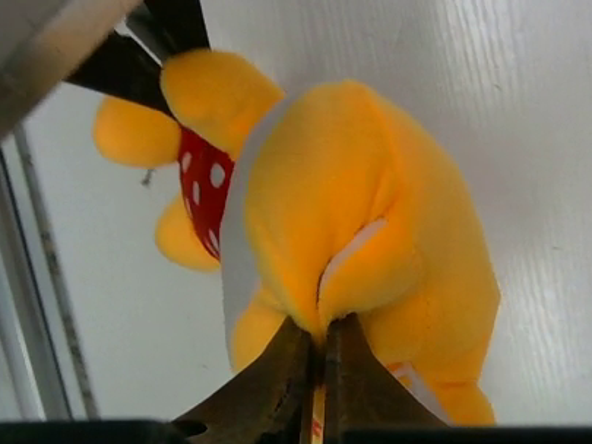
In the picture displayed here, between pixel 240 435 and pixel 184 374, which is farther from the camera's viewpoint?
pixel 184 374

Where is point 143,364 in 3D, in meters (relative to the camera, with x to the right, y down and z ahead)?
(-0.092, 0.087, 0.358)

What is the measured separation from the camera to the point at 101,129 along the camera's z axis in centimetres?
22.6

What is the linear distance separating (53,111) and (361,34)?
0.617 ft

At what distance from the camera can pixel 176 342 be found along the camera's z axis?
350mm

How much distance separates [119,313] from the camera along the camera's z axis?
359mm

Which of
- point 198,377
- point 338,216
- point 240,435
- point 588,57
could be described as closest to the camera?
point 240,435

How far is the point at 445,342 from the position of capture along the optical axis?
14.7 centimetres

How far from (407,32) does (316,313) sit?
8.10 inches

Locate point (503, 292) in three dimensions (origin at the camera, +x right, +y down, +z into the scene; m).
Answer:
(0.108, 0.037, 0.292)

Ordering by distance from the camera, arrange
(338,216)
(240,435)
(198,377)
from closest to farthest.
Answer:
(240,435)
(338,216)
(198,377)

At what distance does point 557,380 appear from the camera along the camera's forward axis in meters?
0.289

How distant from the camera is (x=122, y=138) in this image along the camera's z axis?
225 mm

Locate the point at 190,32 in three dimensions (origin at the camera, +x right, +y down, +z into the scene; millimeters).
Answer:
(-30, -54, 169)

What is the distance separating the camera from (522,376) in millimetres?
294

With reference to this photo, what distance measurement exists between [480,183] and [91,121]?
223 millimetres

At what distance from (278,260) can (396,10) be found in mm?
204

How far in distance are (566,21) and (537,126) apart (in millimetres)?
51

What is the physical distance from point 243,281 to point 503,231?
0.604 ft

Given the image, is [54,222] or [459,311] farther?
[54,222]

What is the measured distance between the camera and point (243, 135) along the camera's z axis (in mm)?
169

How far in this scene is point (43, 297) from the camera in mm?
375

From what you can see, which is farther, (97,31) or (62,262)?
(62,262)
